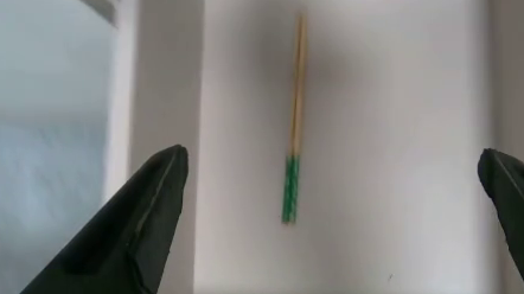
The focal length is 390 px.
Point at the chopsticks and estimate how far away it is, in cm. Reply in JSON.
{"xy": [294, 122], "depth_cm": 42.2}
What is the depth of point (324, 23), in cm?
42.3
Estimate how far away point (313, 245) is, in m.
0.404
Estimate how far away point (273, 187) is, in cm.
41.7
